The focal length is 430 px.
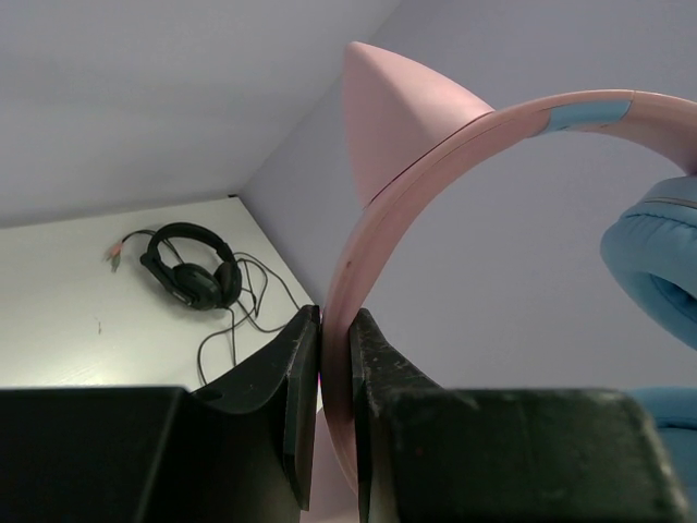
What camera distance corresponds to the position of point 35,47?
425 mm

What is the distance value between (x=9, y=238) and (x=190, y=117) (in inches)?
12.21

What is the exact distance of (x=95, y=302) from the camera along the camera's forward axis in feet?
2.066

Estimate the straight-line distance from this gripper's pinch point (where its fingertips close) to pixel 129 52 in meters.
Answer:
0.512

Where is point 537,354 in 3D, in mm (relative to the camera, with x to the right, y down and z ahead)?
(348, 163, 796)

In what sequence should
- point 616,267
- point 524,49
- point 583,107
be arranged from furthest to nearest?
point 524,49 → point 616,267 → point 583,107

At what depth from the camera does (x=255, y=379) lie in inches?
3.30

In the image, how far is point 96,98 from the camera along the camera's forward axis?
1.725ft

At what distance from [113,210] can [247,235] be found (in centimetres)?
28.7

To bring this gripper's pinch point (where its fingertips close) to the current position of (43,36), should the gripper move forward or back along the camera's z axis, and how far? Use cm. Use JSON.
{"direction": "forward", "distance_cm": 27.2}

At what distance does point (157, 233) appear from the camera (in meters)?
0.738

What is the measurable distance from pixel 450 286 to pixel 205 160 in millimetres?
534

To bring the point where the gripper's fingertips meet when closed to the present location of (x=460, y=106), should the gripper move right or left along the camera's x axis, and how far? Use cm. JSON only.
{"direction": "right", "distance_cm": 3.7}

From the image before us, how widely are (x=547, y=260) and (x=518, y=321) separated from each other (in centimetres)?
12.7

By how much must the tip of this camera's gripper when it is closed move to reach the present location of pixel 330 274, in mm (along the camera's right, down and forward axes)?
(-42, -2, 827)

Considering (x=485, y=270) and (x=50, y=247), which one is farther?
(x=485, y=270)

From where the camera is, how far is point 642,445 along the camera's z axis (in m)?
0.031

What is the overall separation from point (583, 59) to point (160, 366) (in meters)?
0.800

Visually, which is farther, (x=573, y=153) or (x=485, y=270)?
(x=485, y=270)

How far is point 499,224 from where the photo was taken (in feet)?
2.535

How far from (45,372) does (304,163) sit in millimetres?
611

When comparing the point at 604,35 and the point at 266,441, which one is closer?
the point at 266,441

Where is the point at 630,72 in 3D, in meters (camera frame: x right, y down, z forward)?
(0.415, -0.291, 0.628)

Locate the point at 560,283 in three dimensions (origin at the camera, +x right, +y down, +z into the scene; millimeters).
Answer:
(368, 29, 748)

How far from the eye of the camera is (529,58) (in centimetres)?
68.2

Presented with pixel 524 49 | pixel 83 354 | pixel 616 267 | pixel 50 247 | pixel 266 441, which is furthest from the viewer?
pixel 524 49

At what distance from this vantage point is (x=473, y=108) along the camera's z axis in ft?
0.402
